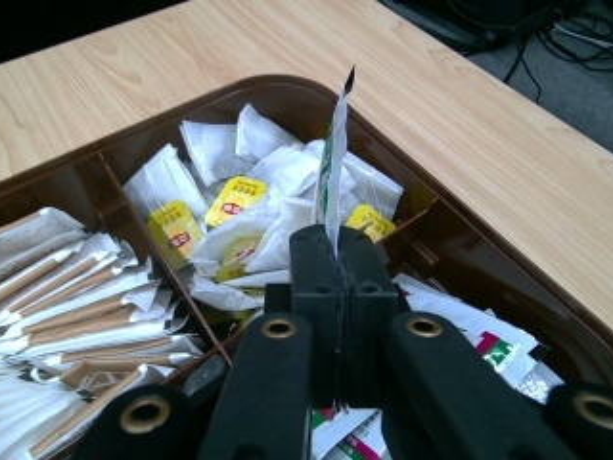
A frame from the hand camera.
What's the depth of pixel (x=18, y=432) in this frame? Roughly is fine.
144 mm
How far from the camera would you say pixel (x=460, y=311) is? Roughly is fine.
196 mm
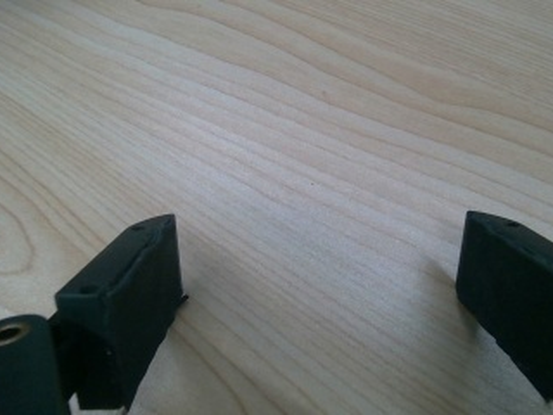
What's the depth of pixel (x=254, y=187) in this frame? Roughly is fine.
121 mm
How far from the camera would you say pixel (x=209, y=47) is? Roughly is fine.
153 mm
